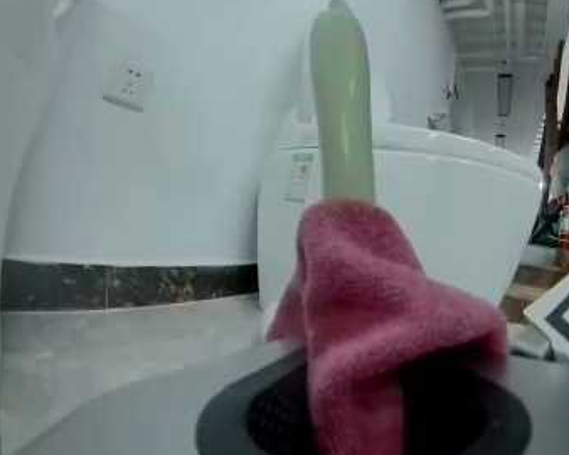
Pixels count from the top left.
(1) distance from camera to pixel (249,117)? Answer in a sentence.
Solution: The range from the camera to pixel (249,117) is 66.9 centimetres.
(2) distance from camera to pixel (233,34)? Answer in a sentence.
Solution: The range from the camera to pixel (233,34) is 57.0 centimetres.
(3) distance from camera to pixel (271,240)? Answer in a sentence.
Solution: The range from the camera to pixel (271,240) is 60.8 centimetres.
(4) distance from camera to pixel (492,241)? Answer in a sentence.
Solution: The range from the camera to pixel (492,241) is 34.8 centimetres.
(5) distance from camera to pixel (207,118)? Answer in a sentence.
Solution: The range from the camera to pixel (207,118) is 59.2 centimetres.
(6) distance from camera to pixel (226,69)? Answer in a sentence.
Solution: The range from the camera to pixel (226,69) is 58.8 centimetres.
